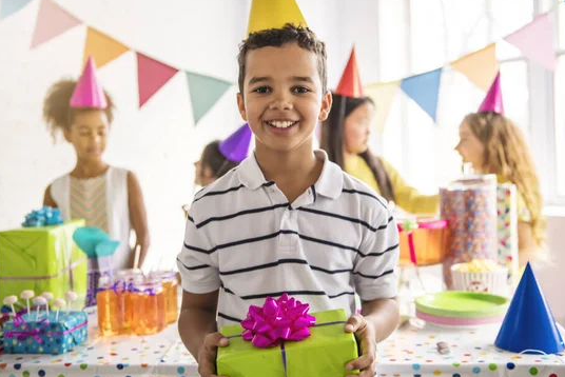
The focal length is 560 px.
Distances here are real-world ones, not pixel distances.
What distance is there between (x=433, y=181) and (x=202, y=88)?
151 cm

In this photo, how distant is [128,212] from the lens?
65.7 inches

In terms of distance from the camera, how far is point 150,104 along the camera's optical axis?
2.43m

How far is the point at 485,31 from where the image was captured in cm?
272

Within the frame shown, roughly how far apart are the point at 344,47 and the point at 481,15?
677 mm

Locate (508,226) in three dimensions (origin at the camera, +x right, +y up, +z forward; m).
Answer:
(0.50, -0.08, 1.25)

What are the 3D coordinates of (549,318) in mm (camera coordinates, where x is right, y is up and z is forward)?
(427, -208, 903)

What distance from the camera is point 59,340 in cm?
94

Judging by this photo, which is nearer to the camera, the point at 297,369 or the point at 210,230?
the point at 297,369

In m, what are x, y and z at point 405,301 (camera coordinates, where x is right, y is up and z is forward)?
(0.26, -0.24, 1.21)

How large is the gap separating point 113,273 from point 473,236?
823 mm

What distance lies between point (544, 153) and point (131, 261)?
1.95 metres

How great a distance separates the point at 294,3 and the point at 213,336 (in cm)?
56

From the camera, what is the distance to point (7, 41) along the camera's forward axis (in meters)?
1.62

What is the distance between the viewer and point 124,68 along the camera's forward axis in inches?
88.8

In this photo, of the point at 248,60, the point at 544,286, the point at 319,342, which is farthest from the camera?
the point at 544,286

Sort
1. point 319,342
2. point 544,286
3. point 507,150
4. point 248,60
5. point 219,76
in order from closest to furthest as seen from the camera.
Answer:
point 319,342, point 248,60, point 507,150, point 544,286, point 219,76

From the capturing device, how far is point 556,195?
2604 millimetres

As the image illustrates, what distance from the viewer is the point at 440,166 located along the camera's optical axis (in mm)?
2791

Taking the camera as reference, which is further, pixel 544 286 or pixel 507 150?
pixel 544 286

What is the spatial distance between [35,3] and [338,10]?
159 cm

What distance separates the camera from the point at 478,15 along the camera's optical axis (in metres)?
2.75

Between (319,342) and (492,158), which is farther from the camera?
(492,158)
